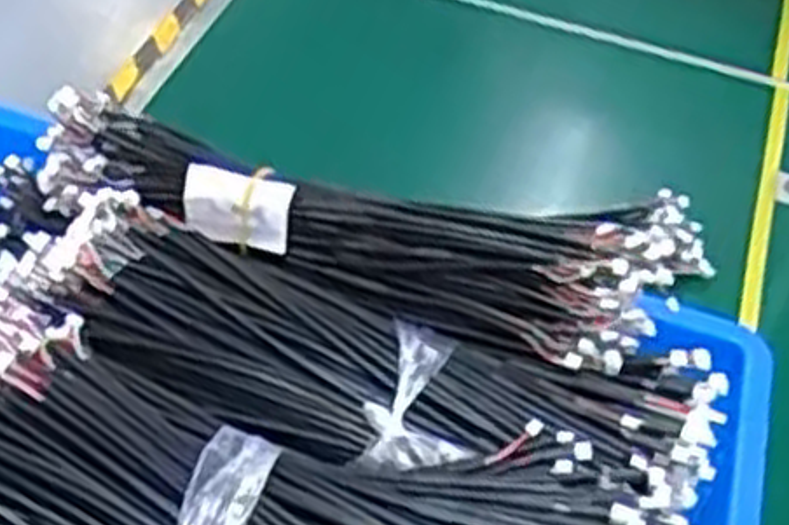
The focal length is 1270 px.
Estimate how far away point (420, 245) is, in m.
0.548
